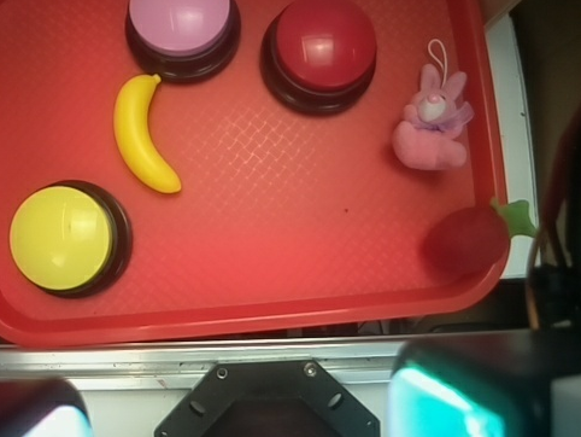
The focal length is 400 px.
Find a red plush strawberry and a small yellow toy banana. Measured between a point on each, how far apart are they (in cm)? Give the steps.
Red plush strawberry: at (469, 242), depth ≈ 27.4 cm
Small yellow toy banana: at (146, 133), depth ≈ 28.6 cm
Difference across the image ≈ 24.3 cm
Depth difference = 28.6 - 27.4 = 1.2 cm
Total distance = √(difference across the image² + depth difference²) = √(24.3² + 1.2²) = 24.3 cm
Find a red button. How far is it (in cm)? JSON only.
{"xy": [321, 48], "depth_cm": 26.7}
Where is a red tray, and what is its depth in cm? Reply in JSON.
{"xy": [270, 269], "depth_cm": 30.1}
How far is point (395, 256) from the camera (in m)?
0.30
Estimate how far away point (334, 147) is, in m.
0.30
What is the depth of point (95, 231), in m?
0.26
